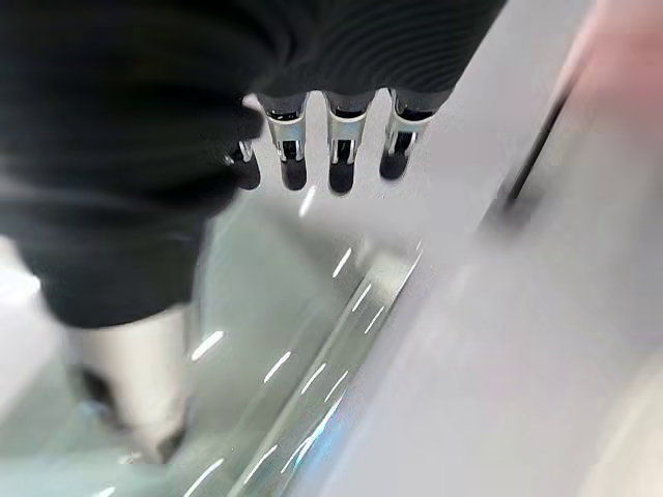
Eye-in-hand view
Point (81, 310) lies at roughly 74 mm from the camera.
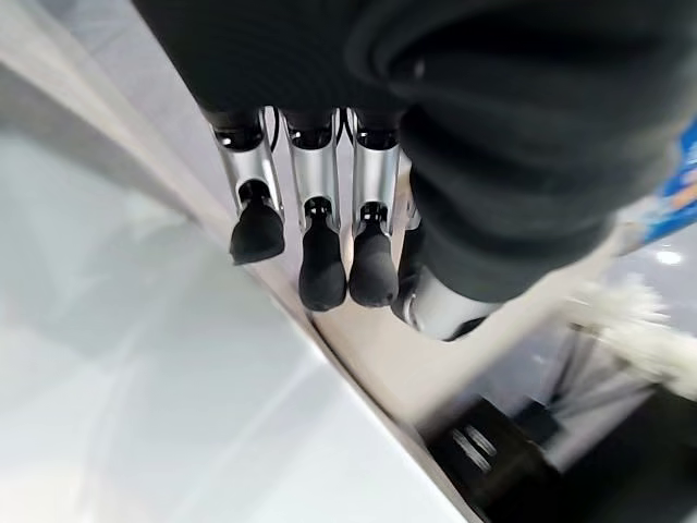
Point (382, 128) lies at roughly 111 mm from the camera.
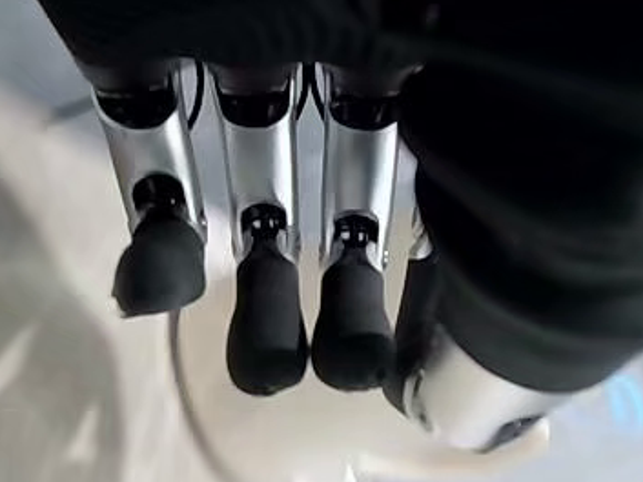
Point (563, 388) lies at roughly 87 mm from the camera.
